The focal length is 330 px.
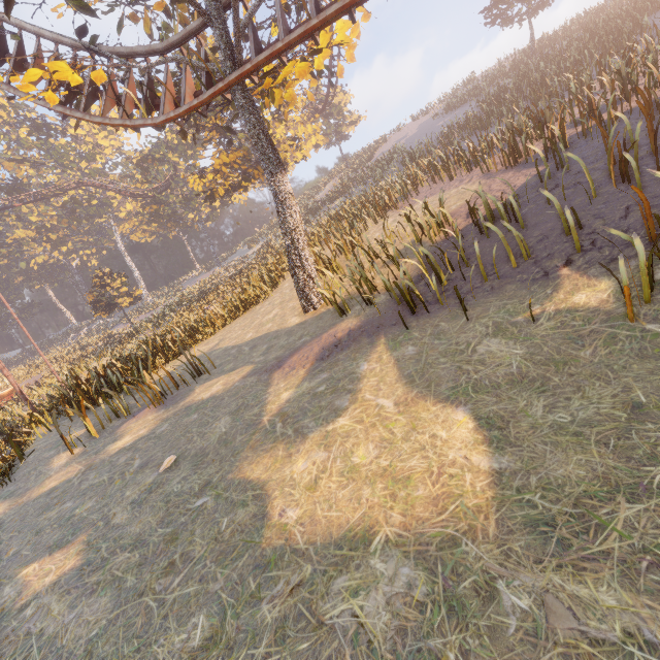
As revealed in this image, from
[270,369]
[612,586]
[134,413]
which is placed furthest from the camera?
[134,413]

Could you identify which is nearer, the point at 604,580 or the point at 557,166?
the point at 604,580

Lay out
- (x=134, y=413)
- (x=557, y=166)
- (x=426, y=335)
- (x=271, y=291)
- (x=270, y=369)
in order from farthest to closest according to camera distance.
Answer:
(x=271, y=291) → (x=134, y=413) → (x=557, y=166) → (x=270, y=369) → (x=426, y=335)

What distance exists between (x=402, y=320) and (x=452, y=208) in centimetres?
690

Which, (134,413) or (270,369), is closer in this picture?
(270,369)

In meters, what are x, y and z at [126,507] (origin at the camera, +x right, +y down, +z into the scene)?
(-3.02, 2.64, 4.89)

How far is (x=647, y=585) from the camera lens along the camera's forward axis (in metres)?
1.92

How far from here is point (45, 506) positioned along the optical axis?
6164 millimetres

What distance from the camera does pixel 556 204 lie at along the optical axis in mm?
5703

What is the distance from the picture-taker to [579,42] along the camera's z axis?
25.0 m

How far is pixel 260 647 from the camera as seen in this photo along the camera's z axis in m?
2.41

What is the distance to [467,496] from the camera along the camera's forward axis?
2.88 meters

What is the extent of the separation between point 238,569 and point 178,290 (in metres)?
56.5

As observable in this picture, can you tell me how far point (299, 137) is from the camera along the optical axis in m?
27.7

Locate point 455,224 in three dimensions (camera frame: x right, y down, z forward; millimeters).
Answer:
(3009, -2539, 7926)

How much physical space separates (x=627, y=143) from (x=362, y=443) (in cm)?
940

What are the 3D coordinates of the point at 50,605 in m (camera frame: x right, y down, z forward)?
(-3.07, 3.03, 3.62)

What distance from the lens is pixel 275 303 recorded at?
46.7 ft

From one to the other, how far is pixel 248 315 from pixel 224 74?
30.3 feet

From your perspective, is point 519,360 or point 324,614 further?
point 519,360

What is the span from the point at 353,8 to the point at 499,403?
8913mm

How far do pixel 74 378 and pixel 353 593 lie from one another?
16344mm

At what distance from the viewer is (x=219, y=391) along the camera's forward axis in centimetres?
834
